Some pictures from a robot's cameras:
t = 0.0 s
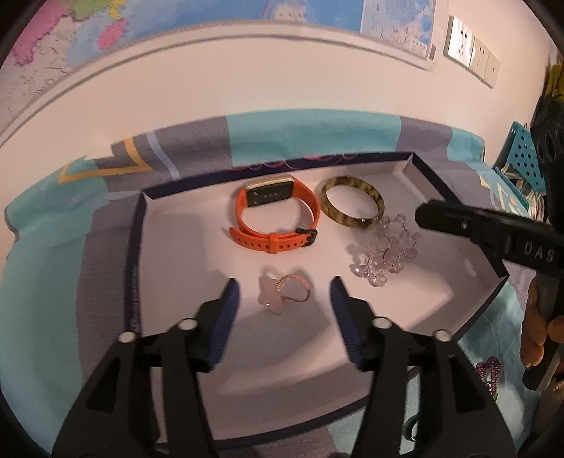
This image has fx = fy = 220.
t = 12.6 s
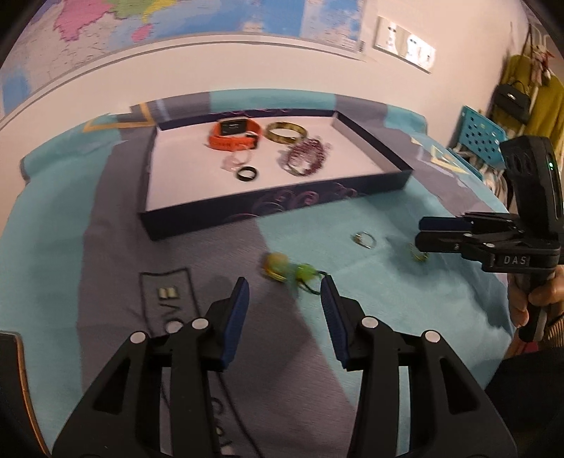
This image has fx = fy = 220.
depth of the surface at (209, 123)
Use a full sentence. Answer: The surface at (209, 123) appears at a camera distance of 26.9 cm.
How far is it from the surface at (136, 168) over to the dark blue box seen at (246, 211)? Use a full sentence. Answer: The direct distance between the surface at (136, 168) and the dark blue box seen at (246, 211) works out to 16.3 cm.
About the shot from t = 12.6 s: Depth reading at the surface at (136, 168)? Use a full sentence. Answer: The estimated depth of the surface at (136, 168) from the camera is 21.1 cm.
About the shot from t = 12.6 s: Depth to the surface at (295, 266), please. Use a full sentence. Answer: The distance between the lens and the surface at (295, 266) is 15.9 cm.
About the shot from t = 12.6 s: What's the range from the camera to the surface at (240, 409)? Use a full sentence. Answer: In camera coordinates, the surface at (240, 409) has a depth of 8.8 cm.
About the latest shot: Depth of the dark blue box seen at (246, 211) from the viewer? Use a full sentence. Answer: Looking through the camera, the dark blue box seen at (246, 211) is about 17.3 cm away.
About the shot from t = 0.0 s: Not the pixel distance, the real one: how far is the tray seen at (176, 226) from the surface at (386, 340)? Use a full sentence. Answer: The actual distance between the tray seen at (176, 226) and the surface at (386, 340) is close to 16.9 cm.
